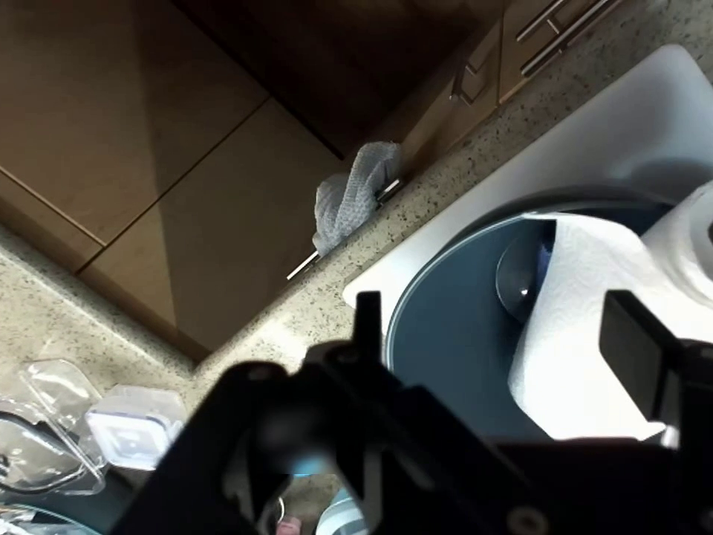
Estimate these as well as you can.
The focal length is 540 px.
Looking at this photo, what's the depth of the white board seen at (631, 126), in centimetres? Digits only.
39.7
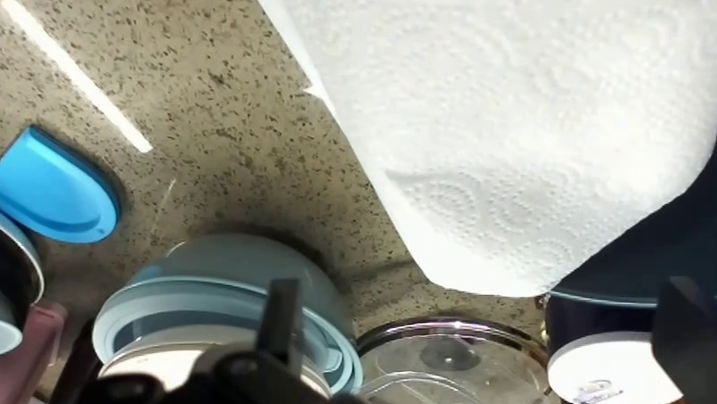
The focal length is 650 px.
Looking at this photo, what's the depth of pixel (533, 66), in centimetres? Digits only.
23.1
